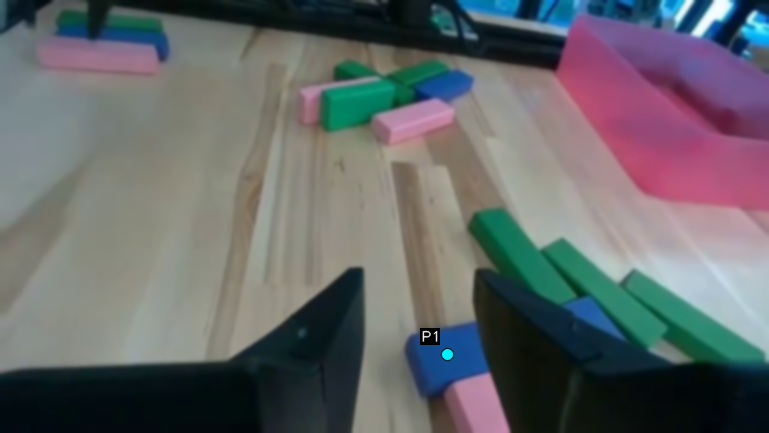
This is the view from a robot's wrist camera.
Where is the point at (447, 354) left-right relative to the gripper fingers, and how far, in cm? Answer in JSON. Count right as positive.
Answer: {"right_cm": 1.4}
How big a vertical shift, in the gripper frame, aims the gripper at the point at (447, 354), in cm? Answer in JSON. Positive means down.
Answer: {"down_cm": 6.4}
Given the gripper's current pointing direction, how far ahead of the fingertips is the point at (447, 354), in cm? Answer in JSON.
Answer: {"estimate_cm": 4.7}
